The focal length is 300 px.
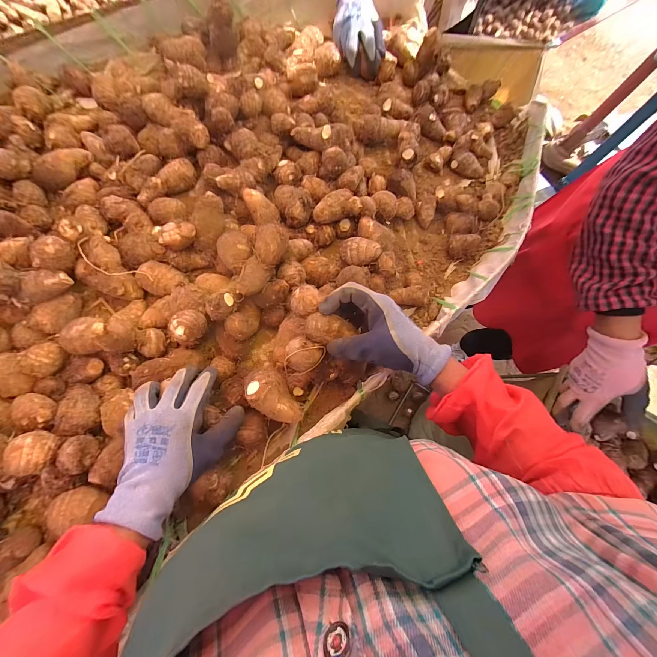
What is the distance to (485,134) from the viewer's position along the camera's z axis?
0.651 m

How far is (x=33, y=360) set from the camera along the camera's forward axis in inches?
15.10

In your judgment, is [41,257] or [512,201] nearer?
[41,257]

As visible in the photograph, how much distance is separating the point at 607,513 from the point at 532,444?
0.078 meters

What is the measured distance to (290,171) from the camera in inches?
19.56

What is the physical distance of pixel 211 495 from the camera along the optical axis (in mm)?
346

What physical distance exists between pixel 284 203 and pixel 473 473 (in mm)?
459

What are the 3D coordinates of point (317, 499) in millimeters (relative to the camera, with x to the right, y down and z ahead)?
(-8, 121, 211)

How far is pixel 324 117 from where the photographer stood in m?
0.569

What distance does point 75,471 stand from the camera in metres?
0.341

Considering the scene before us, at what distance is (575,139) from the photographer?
1886mm

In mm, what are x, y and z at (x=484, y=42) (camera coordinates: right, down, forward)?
(431, -791, 824)

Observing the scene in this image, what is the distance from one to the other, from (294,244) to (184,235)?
6.26 inches

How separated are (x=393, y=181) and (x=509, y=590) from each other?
562 millimetres

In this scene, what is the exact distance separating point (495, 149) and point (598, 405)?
0.546 m

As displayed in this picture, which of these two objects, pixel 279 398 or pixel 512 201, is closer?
pixel 279 398

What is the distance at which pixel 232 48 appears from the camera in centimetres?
55.8

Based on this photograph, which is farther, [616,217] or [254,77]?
[254,77]

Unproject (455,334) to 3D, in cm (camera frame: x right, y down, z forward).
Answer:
(68.6, 3.3, 161.2)

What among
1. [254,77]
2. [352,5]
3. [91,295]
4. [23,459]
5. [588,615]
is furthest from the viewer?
[352,5]

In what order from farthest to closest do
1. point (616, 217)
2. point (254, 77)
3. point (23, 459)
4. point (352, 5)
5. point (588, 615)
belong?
point (352, 5)
point (254, 77)
point (616, 217)
point (23, 459)
point (588, 615)

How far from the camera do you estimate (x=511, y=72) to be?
0.904m

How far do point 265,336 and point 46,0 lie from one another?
212.4 centimetres
